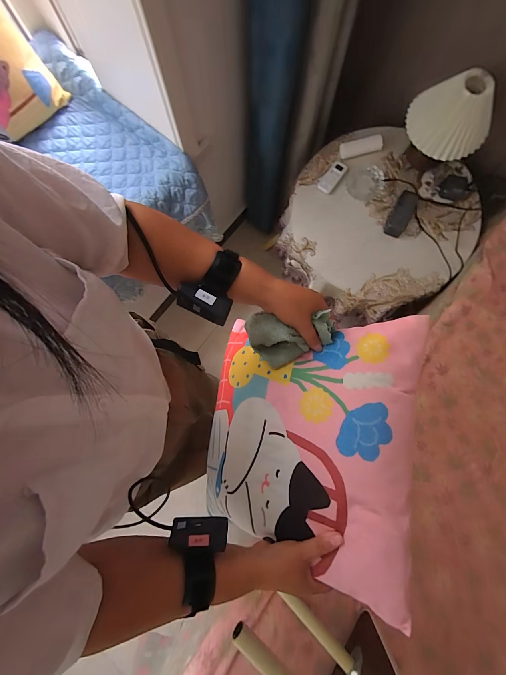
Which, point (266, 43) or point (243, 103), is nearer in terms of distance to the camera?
point (266, 43)

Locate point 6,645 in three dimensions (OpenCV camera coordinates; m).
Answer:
(-0.161, 0.201, 0.191)

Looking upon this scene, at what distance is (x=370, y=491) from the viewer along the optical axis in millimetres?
355

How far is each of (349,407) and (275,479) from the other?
143 millimetres

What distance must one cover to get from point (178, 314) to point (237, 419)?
1.099m

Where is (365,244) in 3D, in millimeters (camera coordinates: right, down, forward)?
(373, -308, 966)

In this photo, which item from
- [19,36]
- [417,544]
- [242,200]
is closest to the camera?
[417,544]

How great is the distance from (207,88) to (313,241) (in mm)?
604

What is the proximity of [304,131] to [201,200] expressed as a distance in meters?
0.504

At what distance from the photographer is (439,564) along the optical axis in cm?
75.0

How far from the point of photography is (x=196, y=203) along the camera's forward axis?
35.81 inches

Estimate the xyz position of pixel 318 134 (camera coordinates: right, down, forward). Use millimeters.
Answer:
(250, -771, 1109)

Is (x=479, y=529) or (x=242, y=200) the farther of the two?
(x=242, y=200)

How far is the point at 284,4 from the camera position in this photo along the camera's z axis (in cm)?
65.0

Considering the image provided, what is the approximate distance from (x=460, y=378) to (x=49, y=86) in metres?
1.504

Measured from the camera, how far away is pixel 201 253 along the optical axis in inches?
14.35

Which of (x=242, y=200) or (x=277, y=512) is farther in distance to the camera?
(x=242, y=200)

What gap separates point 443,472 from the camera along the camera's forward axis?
792 mm

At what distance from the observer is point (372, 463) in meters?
0.363

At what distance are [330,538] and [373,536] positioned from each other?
5.3cm

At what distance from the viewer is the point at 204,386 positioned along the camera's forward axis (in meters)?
0.785

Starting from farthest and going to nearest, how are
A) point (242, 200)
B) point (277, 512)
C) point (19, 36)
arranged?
point (242, 200) → point (19, 36) → point (277, 512)

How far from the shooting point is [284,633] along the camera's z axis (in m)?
0.716
